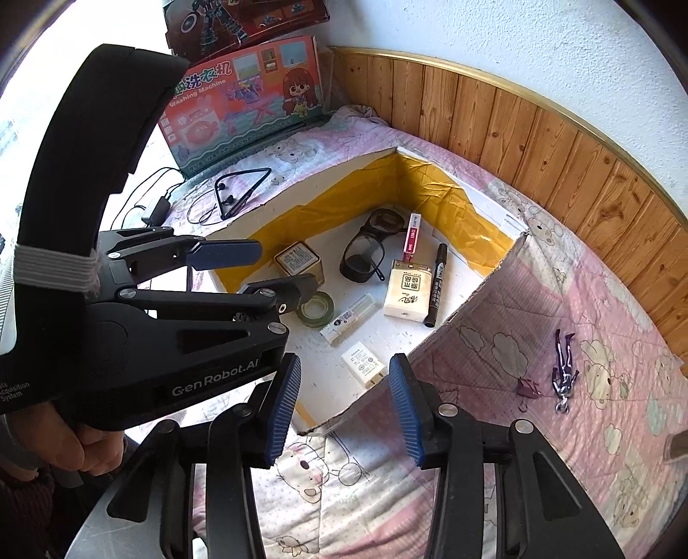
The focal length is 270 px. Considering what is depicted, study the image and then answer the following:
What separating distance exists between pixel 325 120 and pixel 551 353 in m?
0.799

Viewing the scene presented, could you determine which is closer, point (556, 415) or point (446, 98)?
point (556, 415)

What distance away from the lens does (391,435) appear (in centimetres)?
24.9

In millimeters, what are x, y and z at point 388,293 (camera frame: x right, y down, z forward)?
(54, 2, 319)

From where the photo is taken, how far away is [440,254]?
1.182ft

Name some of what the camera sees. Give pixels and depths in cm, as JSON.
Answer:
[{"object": "small clip", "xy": [526, 387], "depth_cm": 24.9}, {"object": "purple figurine", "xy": [563, 369], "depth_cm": 25.4}]

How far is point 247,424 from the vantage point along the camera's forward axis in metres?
0.073

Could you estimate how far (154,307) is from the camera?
7.7 cm

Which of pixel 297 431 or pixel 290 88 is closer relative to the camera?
pixel 297 431

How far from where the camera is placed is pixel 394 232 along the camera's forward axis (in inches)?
14.88

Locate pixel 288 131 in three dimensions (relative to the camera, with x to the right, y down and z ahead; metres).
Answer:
(-0.159, -0.463, 0.653)

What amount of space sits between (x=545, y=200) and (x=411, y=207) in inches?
12.86

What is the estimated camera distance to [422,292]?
0.312 metres

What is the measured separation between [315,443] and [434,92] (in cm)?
69.5

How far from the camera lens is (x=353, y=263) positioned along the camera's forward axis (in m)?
0.363

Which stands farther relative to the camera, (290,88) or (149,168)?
(149,168)

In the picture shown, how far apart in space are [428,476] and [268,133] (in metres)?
0.846

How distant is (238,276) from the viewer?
321mm
